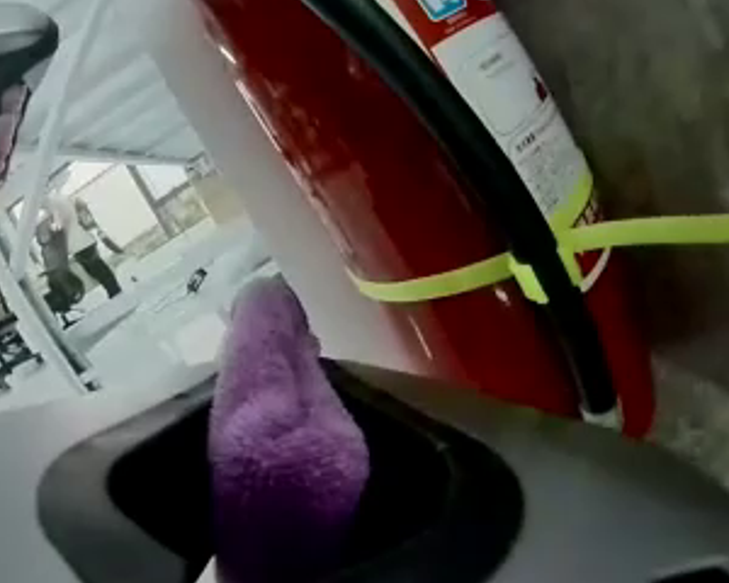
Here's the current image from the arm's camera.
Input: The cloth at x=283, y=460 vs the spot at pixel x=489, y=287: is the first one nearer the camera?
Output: yep
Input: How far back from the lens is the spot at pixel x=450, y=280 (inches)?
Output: 5.3 in
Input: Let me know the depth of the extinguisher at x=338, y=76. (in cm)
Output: 10.4 cm
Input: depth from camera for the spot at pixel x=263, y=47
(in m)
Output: 0.105 m
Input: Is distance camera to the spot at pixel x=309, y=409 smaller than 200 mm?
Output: yep
